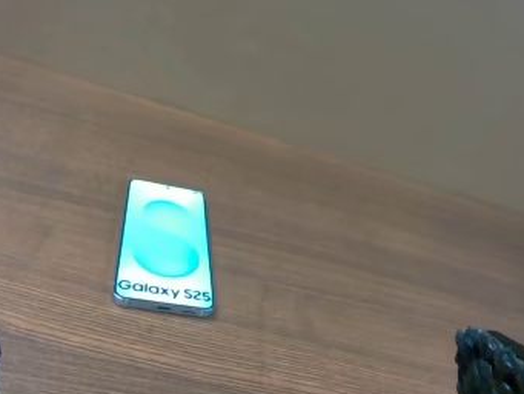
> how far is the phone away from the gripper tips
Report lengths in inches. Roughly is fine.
10in
